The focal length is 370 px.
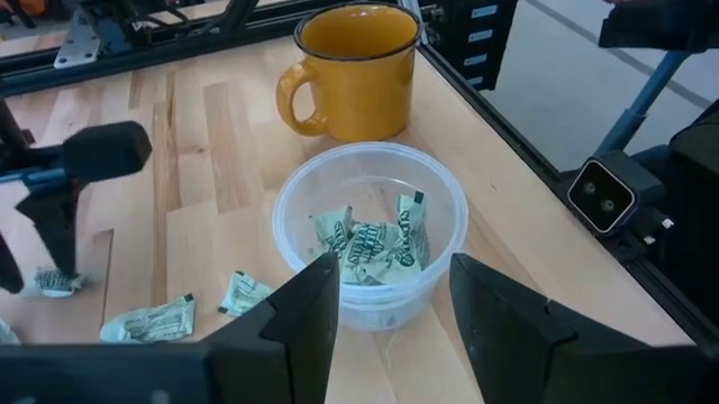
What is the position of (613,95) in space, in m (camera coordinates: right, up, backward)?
(1.186, 0.518, -1.700)

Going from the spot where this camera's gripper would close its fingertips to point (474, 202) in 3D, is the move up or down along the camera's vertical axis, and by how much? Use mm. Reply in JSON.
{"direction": "up", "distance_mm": 22}

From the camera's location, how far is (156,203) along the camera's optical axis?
1.063ft

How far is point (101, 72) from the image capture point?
46.3cm

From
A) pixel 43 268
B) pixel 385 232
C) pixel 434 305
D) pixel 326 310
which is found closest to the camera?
pixel 326 310

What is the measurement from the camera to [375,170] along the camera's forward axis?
24.2 centimetres

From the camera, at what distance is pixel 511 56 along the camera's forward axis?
6.455 feet

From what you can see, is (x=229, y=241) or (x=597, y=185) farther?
(x=229, y=241)

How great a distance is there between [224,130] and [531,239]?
0.315 metres

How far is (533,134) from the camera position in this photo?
5.113ft

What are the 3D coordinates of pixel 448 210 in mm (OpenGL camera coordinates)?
(51, -3, -216)

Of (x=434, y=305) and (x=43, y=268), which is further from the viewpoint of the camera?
(x=43, y=268)

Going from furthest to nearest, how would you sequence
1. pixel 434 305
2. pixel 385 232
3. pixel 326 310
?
pixel 434 305, pixel 385 232, pixel 326 310

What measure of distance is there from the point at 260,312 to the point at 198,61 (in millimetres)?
505

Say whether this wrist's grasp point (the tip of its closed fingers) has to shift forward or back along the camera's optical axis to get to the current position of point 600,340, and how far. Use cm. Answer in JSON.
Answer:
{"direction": "back", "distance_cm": 5.1}

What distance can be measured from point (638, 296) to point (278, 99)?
31.1cm

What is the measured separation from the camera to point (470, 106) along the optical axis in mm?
387

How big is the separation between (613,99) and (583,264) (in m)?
1.832

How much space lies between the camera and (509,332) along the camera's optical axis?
72mm

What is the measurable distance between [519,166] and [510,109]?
4.953ft

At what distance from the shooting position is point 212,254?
28.6 centimetres

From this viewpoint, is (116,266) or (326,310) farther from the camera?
(116,266)

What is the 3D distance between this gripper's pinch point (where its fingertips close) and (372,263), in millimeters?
101

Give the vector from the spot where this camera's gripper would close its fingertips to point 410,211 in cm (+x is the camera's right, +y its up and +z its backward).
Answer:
(1.7, 1.6, -9.5)

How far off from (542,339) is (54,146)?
29.8 centimetres

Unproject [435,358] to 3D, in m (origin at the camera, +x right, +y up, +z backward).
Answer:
(0.046, -0.096, -0.227)

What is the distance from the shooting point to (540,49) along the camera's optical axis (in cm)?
200.2
